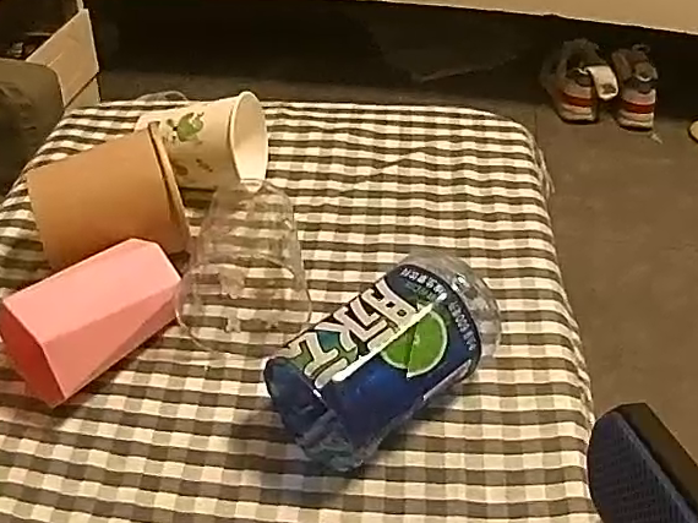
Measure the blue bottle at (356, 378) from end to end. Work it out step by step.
True size ≈ 12.0 cm
Endpoints: (289, 432), (480, 282)
Size in pixels = √((480 − 289)² + (432 − 282)²) = 243 px
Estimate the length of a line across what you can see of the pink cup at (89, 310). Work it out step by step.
True size ≈ 5.6 cm
Endpoints: (62, 269), (120, 357)
Size in pixels = √((120 − 62)² + (357 − 269)²) = 105 px
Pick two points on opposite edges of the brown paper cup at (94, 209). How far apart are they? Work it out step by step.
True size ≈ 8.6 cm
Endpoints: (37, 226), (176, 186)
Size in pixels = √((176 − 37)² + (226 − 186)²) = 145 px
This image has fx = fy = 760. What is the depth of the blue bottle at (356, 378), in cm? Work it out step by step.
Distance from the camera = focal length × true size ÷ size in pixels = 760 × 12.0 ÷ 243 = 37.5 cm
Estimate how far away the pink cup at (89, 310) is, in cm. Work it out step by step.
Distance from the camera = focal length × true size ÷ size in pixels = 760 × 5.6 ÷ 105 = 40.5 cm
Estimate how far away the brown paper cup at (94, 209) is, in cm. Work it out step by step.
Distance from the camera = focal length × true size ÷ size in pixels = 760 × 8.6 ÷ 145 = 45.1 cm
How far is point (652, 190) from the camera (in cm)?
132.1
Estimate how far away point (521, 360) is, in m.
0.40
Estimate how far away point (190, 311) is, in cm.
44.2
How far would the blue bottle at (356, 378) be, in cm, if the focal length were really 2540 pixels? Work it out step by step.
Distance from the camera = focal length × true size ÷ size in pixels = 2540 × 12.0 ÷ 243 = 125.4 cm
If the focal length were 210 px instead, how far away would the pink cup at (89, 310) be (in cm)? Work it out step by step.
Distance from the camera = focal length × true size ÷ size in pixels = 210 × 5.6 ÷ 105 = 11.2 cm
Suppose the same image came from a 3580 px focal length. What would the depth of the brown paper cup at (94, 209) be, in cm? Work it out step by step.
Distance from the camera = focal length × true size ÷ size in pixels = 3580 × 8.6 ÷ 145 = 212.3 cm
